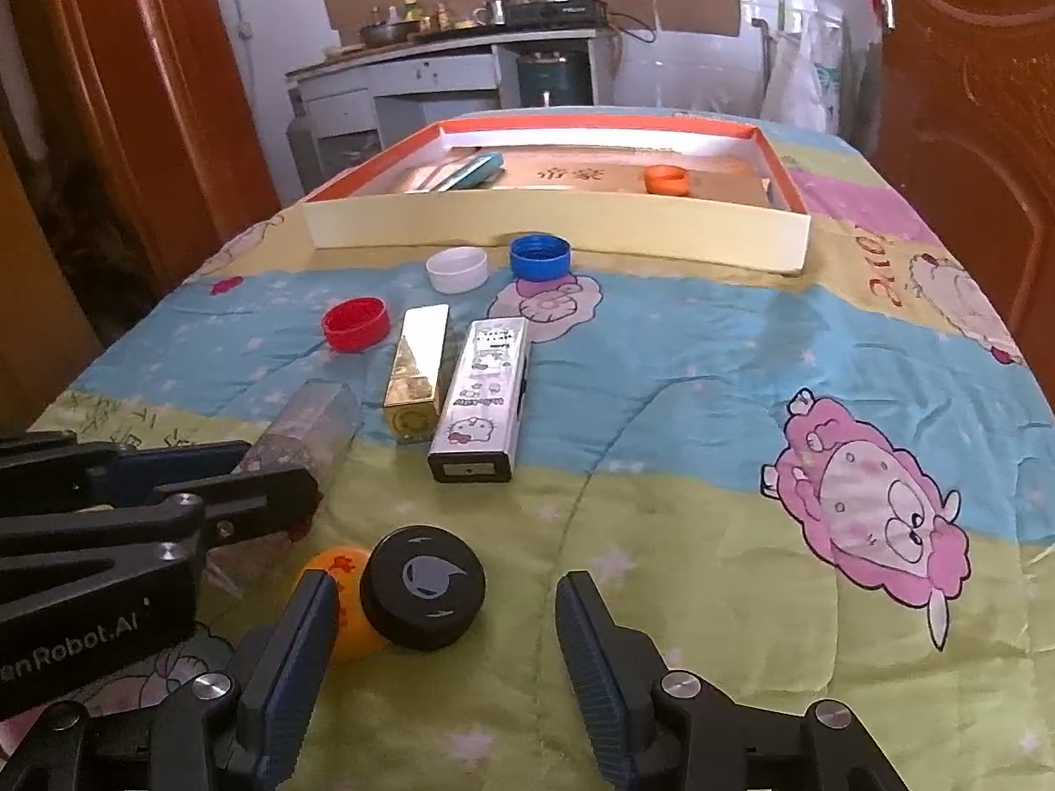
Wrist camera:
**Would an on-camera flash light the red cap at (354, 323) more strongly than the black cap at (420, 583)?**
no

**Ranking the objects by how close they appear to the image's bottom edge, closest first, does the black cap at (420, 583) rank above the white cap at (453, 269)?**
yes

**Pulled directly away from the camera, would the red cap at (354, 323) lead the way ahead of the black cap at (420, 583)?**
yes

